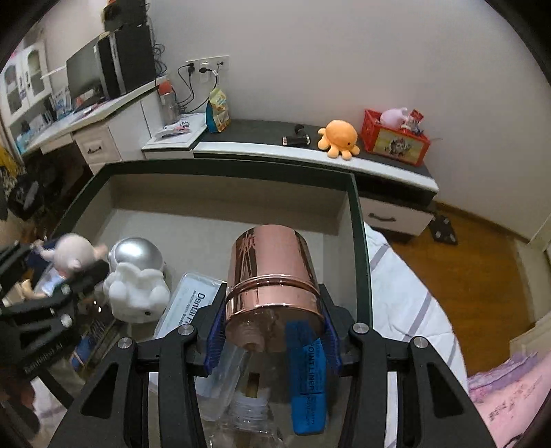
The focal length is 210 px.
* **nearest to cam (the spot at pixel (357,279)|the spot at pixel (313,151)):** the spot at pixel (357,279)
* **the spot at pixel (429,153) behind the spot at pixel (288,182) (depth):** 30.5 inches
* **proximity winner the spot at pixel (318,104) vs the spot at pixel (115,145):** the spot at pixel (115,145)
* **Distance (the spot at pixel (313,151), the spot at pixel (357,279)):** 31.8 inches
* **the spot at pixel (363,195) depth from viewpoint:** 33.8 inches
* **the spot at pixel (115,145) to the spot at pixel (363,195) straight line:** 43.9 inches
